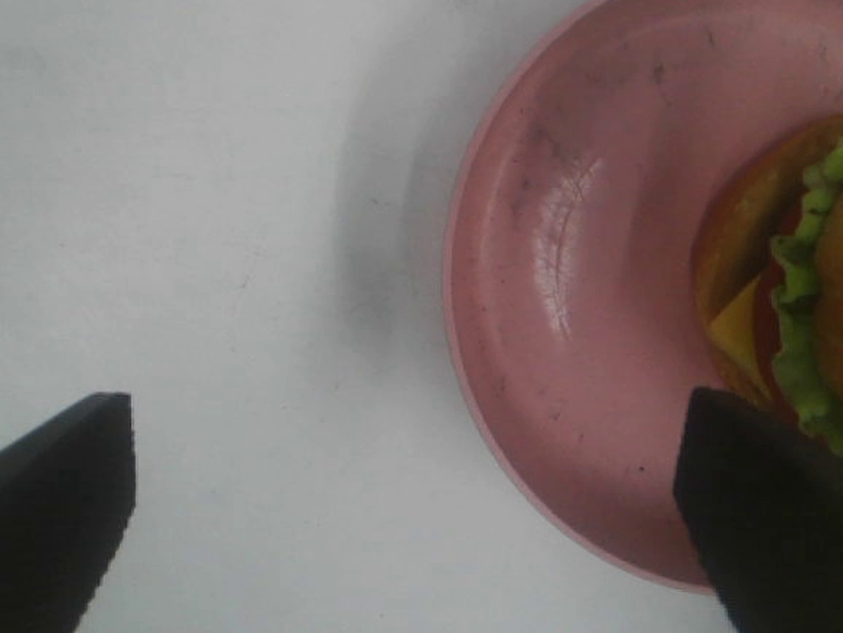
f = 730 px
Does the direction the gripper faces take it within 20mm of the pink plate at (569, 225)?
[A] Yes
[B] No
[B] No
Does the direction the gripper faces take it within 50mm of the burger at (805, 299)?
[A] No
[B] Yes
[A] No
